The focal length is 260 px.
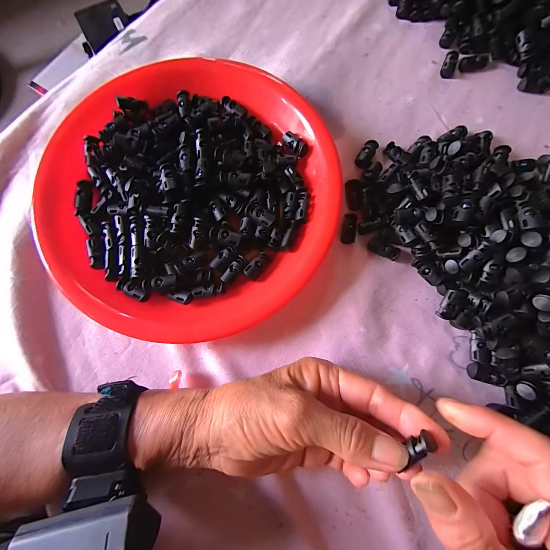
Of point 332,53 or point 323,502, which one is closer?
point 323,502

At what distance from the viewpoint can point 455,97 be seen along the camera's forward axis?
0.894 ft

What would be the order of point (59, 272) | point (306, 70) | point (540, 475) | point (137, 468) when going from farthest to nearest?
point (306, 70)
point (59, 272)
point (137, 468)
point (540, 475)

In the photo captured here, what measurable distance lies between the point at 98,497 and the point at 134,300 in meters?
0.129

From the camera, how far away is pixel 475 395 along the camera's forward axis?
21.4 cm

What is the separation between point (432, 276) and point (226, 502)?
0.814ft

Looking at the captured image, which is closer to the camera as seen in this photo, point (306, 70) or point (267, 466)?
point (267, 466)

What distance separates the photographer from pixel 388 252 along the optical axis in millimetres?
232

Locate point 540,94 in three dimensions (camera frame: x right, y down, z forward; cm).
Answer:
(27.6, -18.8, 26.8)

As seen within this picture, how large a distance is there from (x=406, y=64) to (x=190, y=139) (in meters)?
0.249

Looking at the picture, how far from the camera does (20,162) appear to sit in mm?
252

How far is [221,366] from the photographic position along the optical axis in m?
0.216

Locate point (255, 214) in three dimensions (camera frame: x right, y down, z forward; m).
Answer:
(-0.017, -0.052, 0.221)

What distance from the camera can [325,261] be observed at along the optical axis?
0.740 feet

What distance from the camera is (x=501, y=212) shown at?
0.687 ft

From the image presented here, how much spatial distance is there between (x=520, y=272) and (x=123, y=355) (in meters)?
0.323

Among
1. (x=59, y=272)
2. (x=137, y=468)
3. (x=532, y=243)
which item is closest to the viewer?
(x=137, y=468)

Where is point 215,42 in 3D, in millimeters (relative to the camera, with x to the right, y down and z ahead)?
(-65, -253, 280)

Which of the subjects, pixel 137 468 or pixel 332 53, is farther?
pixel 332 53

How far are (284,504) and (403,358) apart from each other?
0.147m

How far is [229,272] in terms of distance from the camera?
0.732 feet

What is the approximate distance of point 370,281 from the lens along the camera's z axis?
0.753 ft

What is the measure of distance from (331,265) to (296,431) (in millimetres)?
132
